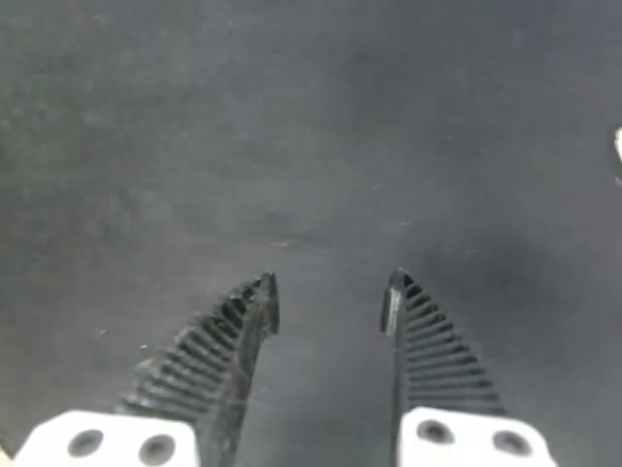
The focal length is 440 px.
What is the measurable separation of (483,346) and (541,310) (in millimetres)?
29

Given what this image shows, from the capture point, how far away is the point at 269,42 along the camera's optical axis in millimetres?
169

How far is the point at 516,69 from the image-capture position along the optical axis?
16.9 cm

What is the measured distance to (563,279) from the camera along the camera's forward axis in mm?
187

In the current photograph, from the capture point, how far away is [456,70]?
0.17 metres

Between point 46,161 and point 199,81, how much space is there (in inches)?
2.81

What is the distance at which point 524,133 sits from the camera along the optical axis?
174 mm

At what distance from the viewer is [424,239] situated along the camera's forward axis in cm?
18.4

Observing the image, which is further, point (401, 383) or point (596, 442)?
point (596, 442)

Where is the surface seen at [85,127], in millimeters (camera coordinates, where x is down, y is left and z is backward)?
(-39, 88, -177)

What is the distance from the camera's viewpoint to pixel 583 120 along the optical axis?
0.565 ft

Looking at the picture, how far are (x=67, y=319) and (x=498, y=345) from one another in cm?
18.9

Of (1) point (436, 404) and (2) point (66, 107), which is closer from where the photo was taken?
(1) point (436, 404)

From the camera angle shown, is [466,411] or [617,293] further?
[617,293]

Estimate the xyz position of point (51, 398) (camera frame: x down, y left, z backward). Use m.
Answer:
(0.079, 0.117, -0.204)

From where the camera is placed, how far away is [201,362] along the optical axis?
95 mm

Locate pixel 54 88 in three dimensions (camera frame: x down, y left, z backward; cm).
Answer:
(-5.4, 9.8, -17.4)

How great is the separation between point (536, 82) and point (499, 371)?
122 millimetres

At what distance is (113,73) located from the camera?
173 mm

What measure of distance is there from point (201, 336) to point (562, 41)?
0.17 meters

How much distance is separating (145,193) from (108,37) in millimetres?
61
